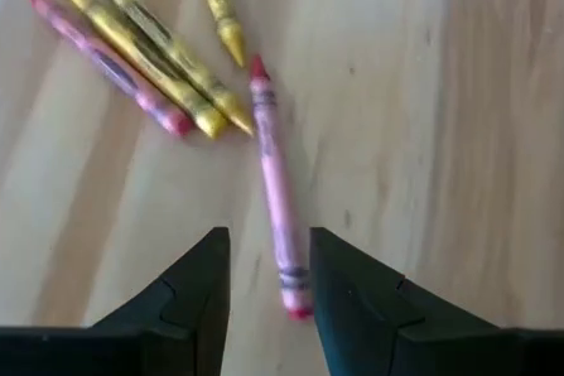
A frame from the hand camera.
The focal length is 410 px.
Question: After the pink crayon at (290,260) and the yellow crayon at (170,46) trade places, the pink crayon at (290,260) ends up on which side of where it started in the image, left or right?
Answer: Left

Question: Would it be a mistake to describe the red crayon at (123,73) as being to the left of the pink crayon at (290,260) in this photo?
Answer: No

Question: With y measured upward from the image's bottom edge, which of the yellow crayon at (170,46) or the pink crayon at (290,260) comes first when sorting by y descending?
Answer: The yellow crayon

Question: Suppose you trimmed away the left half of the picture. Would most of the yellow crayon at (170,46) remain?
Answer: No

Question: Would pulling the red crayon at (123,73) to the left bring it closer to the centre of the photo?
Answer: No

